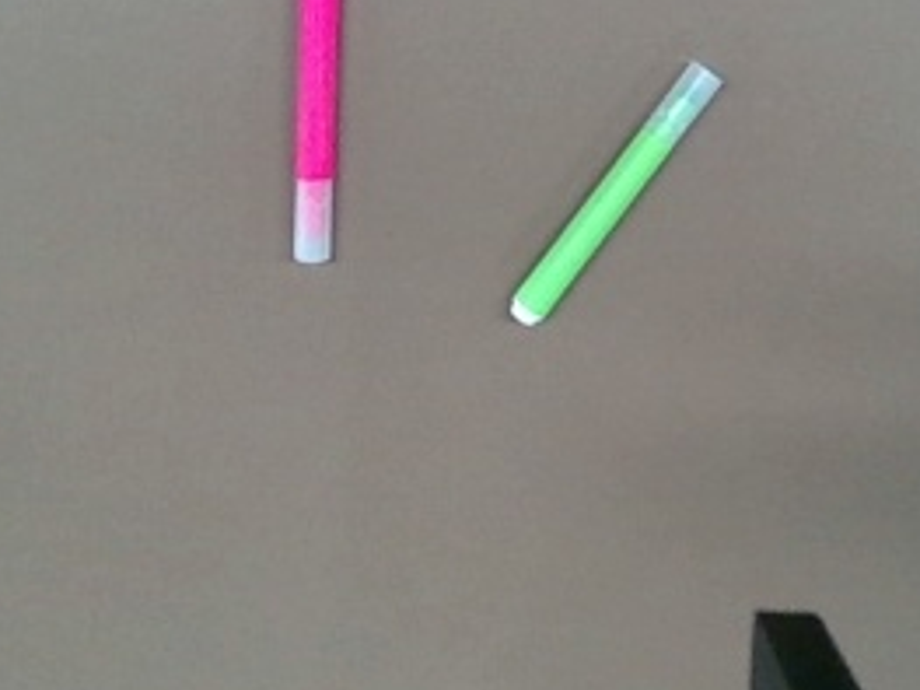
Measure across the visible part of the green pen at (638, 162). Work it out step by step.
Actual size ≈ 13.4 cm
Edges: (518, 322), (708, 71)
Apparent size = √((708 − 518)² + (322 − 71)²) = 315 px
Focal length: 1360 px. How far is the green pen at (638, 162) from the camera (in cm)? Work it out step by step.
Depth = focal length × actual size / apparent size = 1360 × 13.4 / 315 = 57.9 cm
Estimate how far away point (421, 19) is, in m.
0.575
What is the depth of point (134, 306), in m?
0.596
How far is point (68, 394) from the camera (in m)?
0.603
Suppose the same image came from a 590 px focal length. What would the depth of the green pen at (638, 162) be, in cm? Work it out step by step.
Depth = focal length × actual size / apparent size = 590 × 13.4 / 315 = 25.1 cm
